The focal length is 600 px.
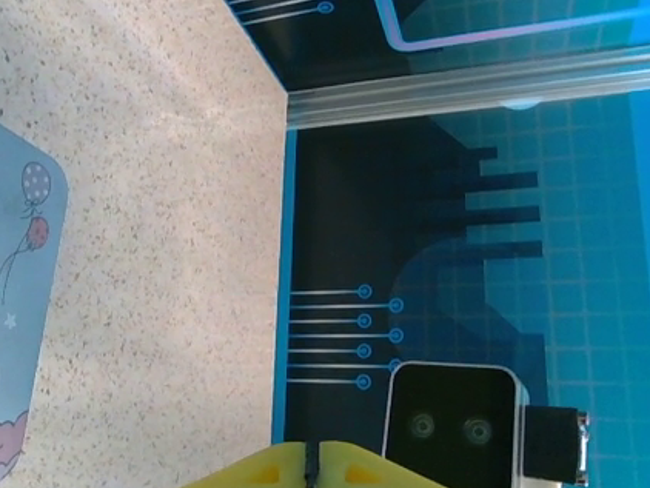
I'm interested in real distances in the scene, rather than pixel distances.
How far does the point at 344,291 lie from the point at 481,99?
296 mm

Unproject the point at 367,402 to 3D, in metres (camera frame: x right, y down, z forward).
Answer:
(0.050, 0.189, 0.711)

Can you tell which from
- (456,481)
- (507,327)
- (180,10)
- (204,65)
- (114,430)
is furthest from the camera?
(507,327)

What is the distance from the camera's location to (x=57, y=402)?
0.34m

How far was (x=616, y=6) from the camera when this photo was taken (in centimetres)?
64.7

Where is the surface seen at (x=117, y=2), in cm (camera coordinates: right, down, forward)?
(-14.9, -17.3, 42.7)

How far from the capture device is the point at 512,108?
76.2 centimetres

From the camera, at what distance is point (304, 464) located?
0.08m

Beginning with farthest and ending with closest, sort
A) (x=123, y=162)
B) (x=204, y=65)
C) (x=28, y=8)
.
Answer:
(x=204, y=65)
(x=123, y=162)
(x=28, y=8)

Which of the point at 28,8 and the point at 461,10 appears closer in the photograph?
the point at 28,8

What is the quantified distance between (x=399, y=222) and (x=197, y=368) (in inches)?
13.85

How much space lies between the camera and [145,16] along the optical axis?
46.0 cm

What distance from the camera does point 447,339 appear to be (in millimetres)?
706

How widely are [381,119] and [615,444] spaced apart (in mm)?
474

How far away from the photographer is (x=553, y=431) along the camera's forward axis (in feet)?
0.60

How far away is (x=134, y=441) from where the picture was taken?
41.5 centimetres

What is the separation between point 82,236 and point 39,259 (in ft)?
0.48

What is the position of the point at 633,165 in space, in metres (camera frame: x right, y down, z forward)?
(0.355, -0.090, 0.700)

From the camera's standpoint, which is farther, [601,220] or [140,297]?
[601,220]

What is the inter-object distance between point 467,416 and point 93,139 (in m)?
0.31

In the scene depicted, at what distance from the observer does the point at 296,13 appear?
661 mm

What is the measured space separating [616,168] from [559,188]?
0.07 metres

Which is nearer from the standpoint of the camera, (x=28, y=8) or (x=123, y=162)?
(x=28, y=8)
